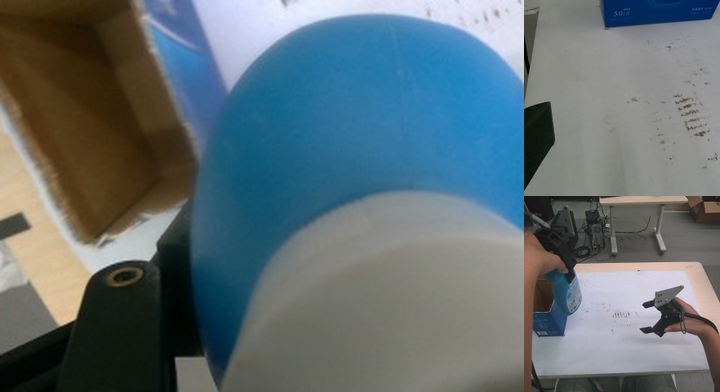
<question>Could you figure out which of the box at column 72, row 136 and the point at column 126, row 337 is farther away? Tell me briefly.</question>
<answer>Probably the box at column 72, row 136.</answer>
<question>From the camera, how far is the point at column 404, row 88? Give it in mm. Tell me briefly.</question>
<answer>The depth is 83 mm.</answer>
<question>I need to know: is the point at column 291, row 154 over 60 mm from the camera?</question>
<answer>Yes</answer>
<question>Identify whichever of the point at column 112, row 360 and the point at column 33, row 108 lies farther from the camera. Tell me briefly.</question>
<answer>It would be the point at column 33, row 108.</answer>
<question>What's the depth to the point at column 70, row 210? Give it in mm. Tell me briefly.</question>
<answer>About 266 mm from the camera.</answer>
